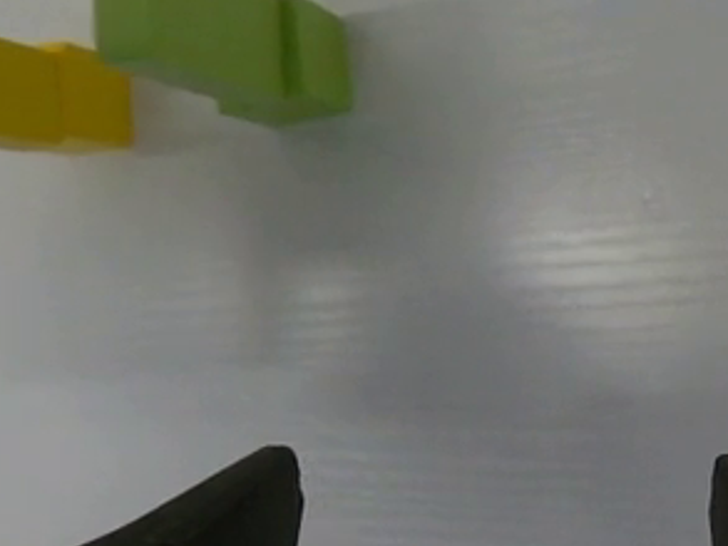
distance from camera to the point at 212,165? Reply in plain English.
Somewhere near 28.2 centimeters.
Based on this photo, what's the distance between the point at 585,18 and the point at 78,276? Reply in plain English.
They're about 16.4 centimeters apart.
From where this photo was taken, how far away is the point at 239,170? Reply in plain English.
It's 27.8 centimeters away.
Please tell me the depth of the point at 334,527 as seen from the camera. Reply in plain English.
Looks like 26.6 centimeters.
What is the depth separation between the point at 585,18 and the point at 78,276, the farther of the two? Reply in plain English.
6.7 centimeters more distance.
What is the depth value of the point at 458,48? Reply in plain English.
I'd estimate 25.0 centimeters.
Tell me if the point at 217,304 is beyond 20 centimeters from the camera. (yes/no)
Yes.
Work out how far the point at 334,527 is from the point at 458,48. Reply in plain English.
Straight line: 13.1 centimeters.
